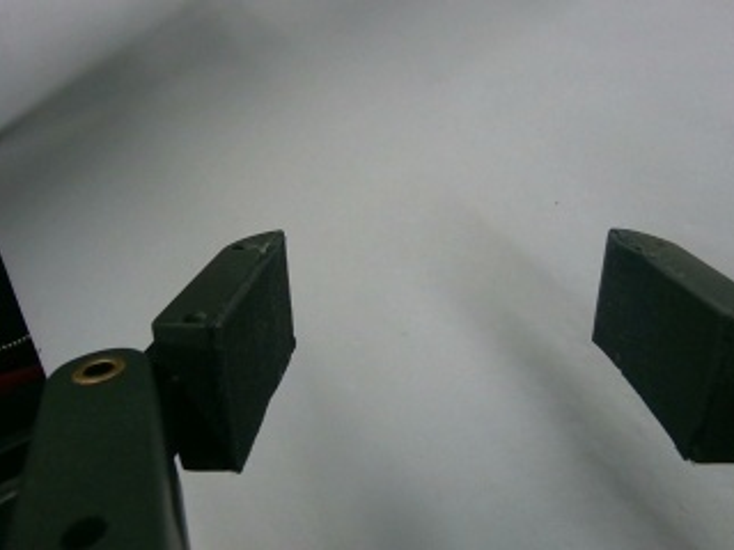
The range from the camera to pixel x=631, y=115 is 16.6 cm.
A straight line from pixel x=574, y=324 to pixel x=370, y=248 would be 7.6 cm long.
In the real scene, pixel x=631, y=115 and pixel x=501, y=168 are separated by 4.8 cm, point to point.
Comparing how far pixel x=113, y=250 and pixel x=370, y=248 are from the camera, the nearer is pixel x=370, y=248.
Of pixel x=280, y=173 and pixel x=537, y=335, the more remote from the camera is pixel x=280, y=173.
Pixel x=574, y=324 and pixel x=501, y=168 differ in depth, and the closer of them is pixel x=574, y=324.
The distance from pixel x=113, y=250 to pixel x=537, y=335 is 19.3 cm.
